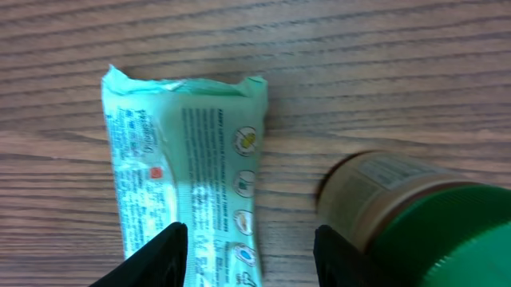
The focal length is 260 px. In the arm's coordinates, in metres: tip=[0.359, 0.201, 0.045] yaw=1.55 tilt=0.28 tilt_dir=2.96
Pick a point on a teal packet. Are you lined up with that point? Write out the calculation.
Teal packet: pixel (184, 159)
Spot straight below the gripper: (250, 211)
Gap right in the picture ≈ -0.030 m
Gap up in the picture ≈ 0.024 m
Picture right, in the arm's axes = (cos(yaw), sin(yaw)) = (cos(1.55), sin(1.55)) = (0.021, 1.000)
Picture up, in the arm's axes = (-sin(yaw), cos(yaw)) = (-1.000, 0.021)
Move = gap right × picture right + gap up × picture up = -0.030 × (0.021, 1.000) + 0.024 × (-1.000, 0.021) = (-0.025, -0.029) m
Goal = tip + move = (0.359, 0.201) + (-0.025, -0.029) = (0.334, 0.172) m
Distance to move = √((-0.025)² + (-0.029)²) = 0.038 m
Lined up (within 0.02 m)? 0.038 ≥ 0.02, so no
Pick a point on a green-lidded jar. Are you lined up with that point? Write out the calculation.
Green-lidded jar: pixel (415, 223)
Spot straight below the gripper: (250, 211)
Gap right in the picture ≈ 0.044 m
Gap up in the picture ≈ 0.016 m, ignoring height (the point only appears below the landing spot because of the viewpoint)
Picture right, in the arm's axes = (cos(yaw), sin(yaw)) = (cos(1.55), sin(1.55)) = (0.021, 1.000)
Picture up, in the arm's axes = (-sin(yaw), cos(yaw)) = (-1.000, 0.021)
Move = gap right × picture right + gap up × picture up = 0.044 × (0.021, 1.000) + 0.016 × (-1.000, 0.021) = (-0.015, 0.044) m
Goal = tip + move = (0.359, 0.201) + (-0.015, 0.044) = (0.344, 0.245) m
Distance to move = √((-0.015)² + 0.044²) = 0.046 m
Lined up (within 0.02 m)? 0.046 ≥ 0.02, so no
